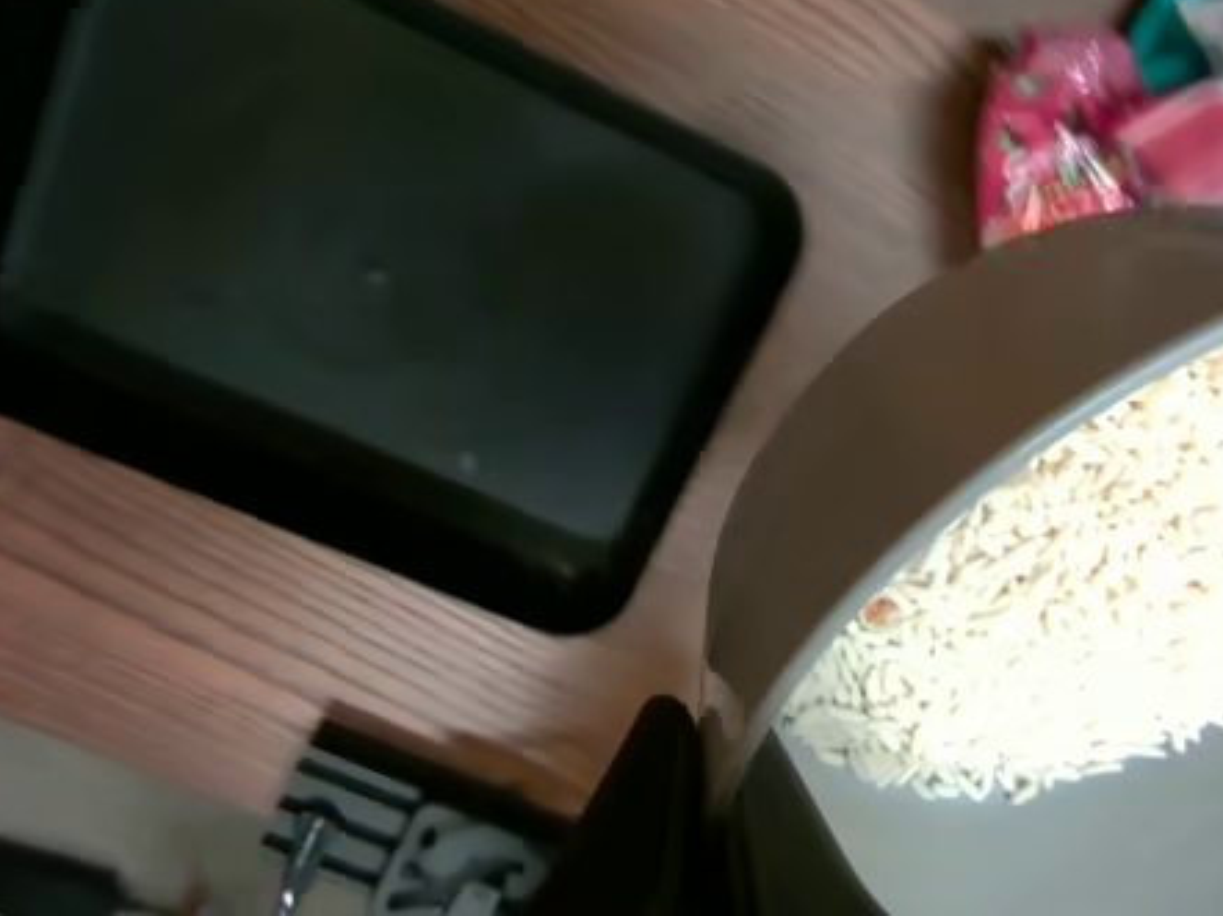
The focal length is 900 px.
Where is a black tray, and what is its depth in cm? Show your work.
Location: (341, 267)
Opposite edges: (229, 503), (431, 0)
Span in the image = √((431 − 229)² + (503 − 0)²) = 542 px
Real span ≈ 19.2 cm
Distance from the camera = focal length × real span ÷ span in the image = 900 × 19.2 ÷ 542 = 31.9 cm
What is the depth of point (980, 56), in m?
0.331
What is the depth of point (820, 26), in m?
0.324
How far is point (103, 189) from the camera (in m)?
0.321
